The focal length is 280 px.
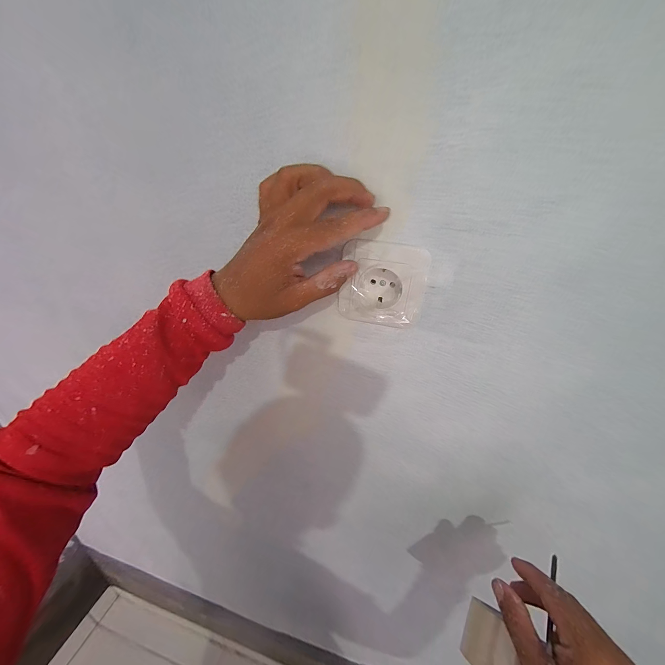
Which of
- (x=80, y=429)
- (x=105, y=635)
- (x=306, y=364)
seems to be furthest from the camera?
(x=105, y=635)

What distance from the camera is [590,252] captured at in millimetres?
218

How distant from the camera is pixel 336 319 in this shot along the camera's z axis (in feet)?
0.98

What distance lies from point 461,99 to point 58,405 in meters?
0.38

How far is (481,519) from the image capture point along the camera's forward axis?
1.254 feet

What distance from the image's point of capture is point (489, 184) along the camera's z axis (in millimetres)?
213

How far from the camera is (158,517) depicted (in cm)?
65.9

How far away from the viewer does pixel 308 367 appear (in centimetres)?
34.3

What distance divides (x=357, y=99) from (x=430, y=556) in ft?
1.97

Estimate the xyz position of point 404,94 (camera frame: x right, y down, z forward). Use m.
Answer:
(0.052, -0.170, 0.202)

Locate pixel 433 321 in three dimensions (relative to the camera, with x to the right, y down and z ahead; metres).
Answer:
(0.097, -0.010, 0.271)

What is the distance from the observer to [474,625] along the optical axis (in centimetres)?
28.0

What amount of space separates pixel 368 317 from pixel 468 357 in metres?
0.11

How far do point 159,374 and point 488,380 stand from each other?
1.008 ft

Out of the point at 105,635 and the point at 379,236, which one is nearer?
the point at 379,236

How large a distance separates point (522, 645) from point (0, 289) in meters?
1.02

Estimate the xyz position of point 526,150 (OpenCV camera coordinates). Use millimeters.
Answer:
(137, -128, 198)

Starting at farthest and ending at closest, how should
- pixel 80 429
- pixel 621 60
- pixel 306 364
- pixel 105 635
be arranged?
pixel 105 635 → pixel 306 364 → pixel 80 429 → pixel 621 60

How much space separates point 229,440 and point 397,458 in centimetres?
26.3

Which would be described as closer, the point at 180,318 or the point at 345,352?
the point at 180,318

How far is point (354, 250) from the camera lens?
0.26m

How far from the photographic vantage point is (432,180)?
222 millimetres

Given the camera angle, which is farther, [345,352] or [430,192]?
[345,352]
